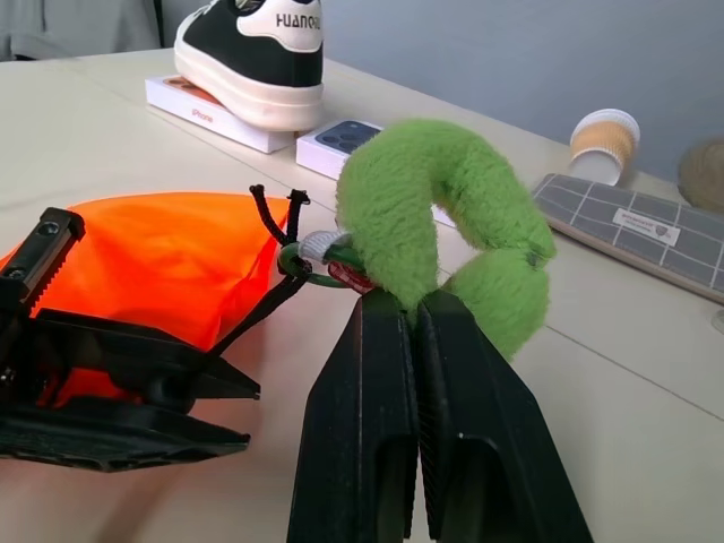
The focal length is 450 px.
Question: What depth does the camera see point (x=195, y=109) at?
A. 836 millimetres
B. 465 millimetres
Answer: B

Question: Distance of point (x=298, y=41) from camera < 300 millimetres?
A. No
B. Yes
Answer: A

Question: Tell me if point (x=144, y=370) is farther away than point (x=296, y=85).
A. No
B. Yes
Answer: A

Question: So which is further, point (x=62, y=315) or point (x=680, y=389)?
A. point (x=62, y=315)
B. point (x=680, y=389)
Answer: B

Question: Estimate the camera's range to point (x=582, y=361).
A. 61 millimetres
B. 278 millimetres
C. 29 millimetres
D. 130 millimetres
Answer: B

